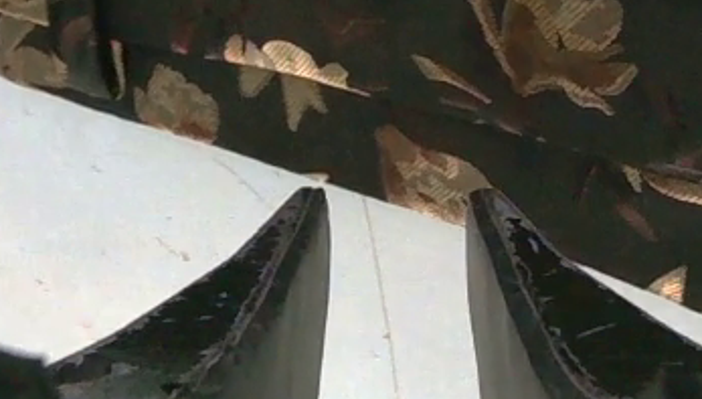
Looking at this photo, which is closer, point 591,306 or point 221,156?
point 591,306

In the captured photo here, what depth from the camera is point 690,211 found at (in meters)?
0.158

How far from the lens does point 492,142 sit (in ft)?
0.549

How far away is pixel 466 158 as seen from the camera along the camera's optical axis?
0.172 m

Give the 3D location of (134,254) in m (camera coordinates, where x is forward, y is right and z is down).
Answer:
(0.236, -0.057, 0.014)

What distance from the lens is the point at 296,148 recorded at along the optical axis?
0.188 metres

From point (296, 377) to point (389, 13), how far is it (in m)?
0.073

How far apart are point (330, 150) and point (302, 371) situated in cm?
7.2

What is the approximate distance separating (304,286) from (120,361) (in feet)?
0.136

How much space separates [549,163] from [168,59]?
0.085 meters

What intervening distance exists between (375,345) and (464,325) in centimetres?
2.5

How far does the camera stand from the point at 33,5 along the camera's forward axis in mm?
187

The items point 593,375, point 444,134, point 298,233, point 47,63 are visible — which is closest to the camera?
point 593,375

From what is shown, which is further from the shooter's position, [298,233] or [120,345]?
[298,233]

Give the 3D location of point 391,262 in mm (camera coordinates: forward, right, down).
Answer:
(202, 9, 14)

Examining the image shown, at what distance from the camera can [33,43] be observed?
20.2 centimetres

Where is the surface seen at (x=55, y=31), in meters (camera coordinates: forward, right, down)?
(0.182, -0.061, -0.035)

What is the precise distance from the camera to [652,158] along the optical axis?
0.150m

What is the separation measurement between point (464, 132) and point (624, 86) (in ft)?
0.112

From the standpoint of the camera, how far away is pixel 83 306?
25.5 cm

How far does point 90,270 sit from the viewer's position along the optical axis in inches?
9.72

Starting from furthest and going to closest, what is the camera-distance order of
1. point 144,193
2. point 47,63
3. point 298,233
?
1. point 144,193
2. point 47,63
3. point 298,233

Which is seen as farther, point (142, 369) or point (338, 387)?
point (338, 387)
